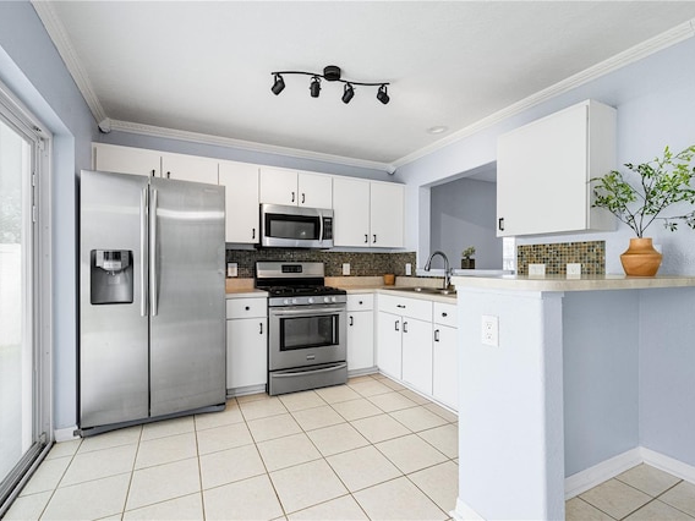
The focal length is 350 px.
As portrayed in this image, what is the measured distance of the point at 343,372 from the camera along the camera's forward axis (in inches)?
137

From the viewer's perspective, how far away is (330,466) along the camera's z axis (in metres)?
2.07

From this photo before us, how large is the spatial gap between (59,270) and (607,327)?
11.1ft

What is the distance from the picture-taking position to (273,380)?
3172 mm

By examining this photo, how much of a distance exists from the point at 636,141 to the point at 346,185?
252cm

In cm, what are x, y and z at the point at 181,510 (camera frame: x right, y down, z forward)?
(-80, 120, 167)

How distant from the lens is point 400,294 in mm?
3386

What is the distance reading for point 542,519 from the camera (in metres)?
1.36

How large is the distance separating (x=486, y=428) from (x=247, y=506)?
1197 mm

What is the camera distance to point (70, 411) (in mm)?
2313

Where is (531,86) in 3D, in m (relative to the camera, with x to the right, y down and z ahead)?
(1.36, -1.30, 2.68)

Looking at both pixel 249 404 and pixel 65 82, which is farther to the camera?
pixel 249 404

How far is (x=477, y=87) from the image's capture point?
2687 millimetres

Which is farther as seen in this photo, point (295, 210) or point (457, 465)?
point (295, 210)

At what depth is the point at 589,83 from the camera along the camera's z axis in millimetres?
2509

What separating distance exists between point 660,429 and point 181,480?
2752 mm

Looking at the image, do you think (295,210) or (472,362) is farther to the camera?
(295,210)

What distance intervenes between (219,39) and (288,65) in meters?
0.45

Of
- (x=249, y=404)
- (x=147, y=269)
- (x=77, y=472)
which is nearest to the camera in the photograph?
(x=77, y=472)

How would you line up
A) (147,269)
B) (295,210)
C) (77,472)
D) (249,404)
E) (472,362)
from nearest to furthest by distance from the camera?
1. (472,362)
2. (77,472)
3. (147,269)
4. (249,404)
5. (295,210)

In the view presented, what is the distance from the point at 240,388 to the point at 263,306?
0.76 m

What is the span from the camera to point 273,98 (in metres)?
2.78

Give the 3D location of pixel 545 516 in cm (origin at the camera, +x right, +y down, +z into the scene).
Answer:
(74, 96, 135)
